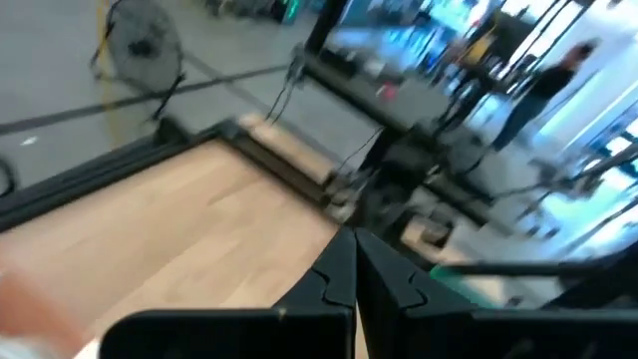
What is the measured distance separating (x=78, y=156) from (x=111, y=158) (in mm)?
1310

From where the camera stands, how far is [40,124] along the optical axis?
159.7cm

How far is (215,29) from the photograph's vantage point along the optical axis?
146.00 inches

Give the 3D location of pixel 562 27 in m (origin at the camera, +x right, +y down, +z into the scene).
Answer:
(2.592, -1.667, 3.429)

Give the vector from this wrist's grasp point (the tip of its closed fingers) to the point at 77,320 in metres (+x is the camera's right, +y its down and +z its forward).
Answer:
(-0.277, 0.132, 0.239)

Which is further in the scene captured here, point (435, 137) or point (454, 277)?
point (454, 277)

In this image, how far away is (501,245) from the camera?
8.955 feet

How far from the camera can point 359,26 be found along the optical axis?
3.081 feet

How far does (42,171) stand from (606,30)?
5053 millimetres

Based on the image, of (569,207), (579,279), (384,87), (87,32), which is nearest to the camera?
(579,279)

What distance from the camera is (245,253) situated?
512 mm

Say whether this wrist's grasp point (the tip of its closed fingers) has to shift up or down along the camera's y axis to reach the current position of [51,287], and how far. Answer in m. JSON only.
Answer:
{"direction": "down", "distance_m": 0.100}

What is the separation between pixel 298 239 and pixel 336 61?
59.1 centimetres

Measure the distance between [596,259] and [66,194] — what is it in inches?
31.83

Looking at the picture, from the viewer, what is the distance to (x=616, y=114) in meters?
3.678

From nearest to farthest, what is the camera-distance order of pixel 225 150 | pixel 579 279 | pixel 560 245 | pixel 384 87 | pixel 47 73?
pixel 579 279
pixel 225 150
pixel 384 87
pixel 47 73
pixel 560 245

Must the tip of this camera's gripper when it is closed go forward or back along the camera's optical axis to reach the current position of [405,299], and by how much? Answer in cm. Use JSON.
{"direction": "back", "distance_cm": 4.8}

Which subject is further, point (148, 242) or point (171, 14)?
point (171, 14)

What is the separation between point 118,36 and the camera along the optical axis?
6.581 ft

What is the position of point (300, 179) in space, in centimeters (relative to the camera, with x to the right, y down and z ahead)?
(-4.6, -0.8, 71.0)

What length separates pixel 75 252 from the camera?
39.7 centimetres

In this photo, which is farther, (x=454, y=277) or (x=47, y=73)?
(x=47, y=73)

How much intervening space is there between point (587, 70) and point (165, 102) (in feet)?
14.489

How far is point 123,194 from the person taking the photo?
19.28 inches

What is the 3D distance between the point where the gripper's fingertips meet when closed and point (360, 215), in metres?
0.330

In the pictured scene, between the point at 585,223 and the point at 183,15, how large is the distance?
5037 mm

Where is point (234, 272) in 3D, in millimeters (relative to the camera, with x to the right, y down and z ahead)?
(-129, 134, 478)
